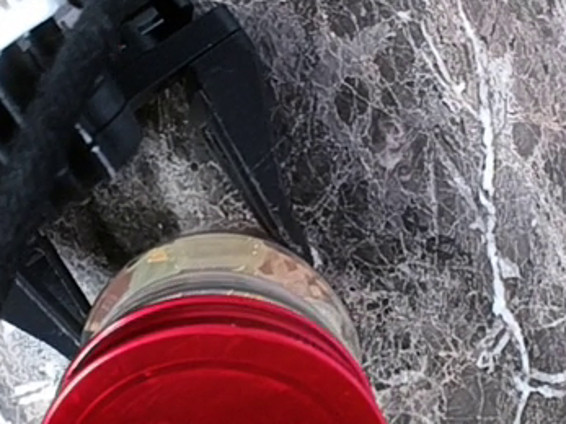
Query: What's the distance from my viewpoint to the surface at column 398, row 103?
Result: ~0.23 m
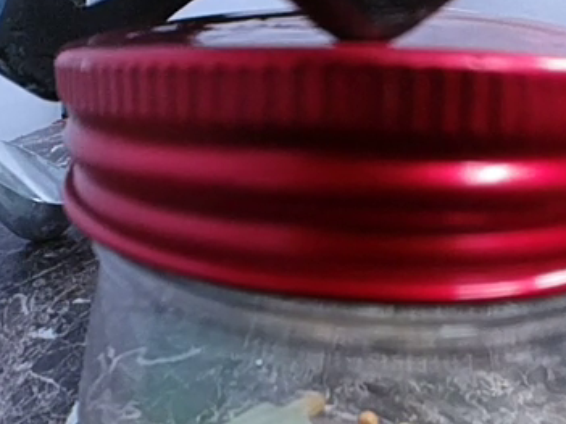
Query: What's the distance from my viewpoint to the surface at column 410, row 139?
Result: ~0.04 m
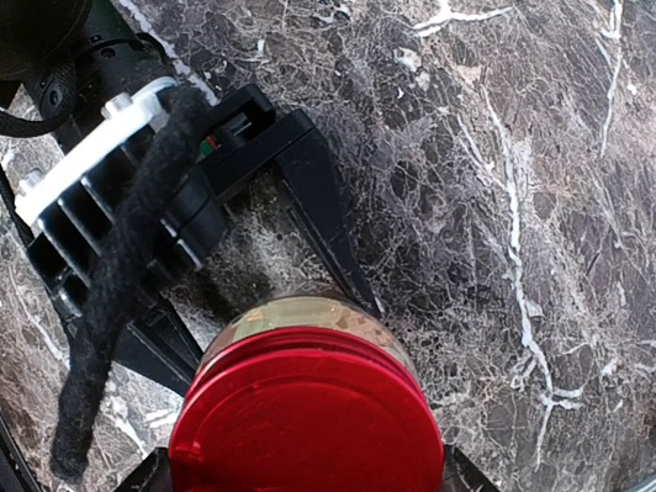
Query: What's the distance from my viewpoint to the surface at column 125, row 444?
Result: ~0.21 m
